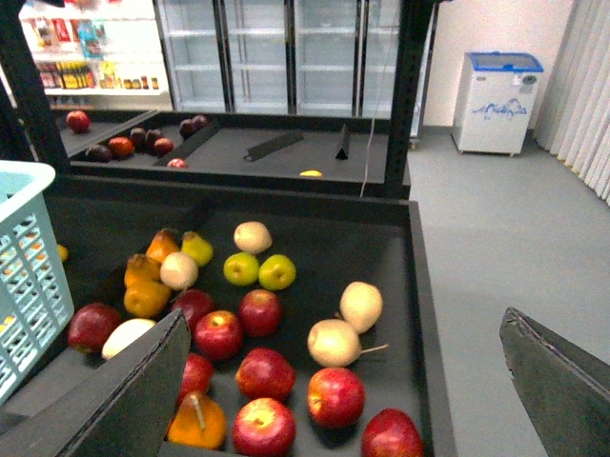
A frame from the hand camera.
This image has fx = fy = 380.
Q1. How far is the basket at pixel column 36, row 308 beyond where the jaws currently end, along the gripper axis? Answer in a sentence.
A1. Along the gripper's pointing direction, the basket at pixel column 36, row 308 lies ahead of the fingertips by 22.7 centimeters.

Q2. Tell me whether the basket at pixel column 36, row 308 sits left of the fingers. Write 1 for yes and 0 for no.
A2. 1

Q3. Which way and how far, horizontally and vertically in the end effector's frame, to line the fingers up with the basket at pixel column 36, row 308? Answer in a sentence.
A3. To center the basket at pixel column 36, row 308 on the tool axis, the gripper moves 29.3 centimeters left and 19.9 centimeters down.

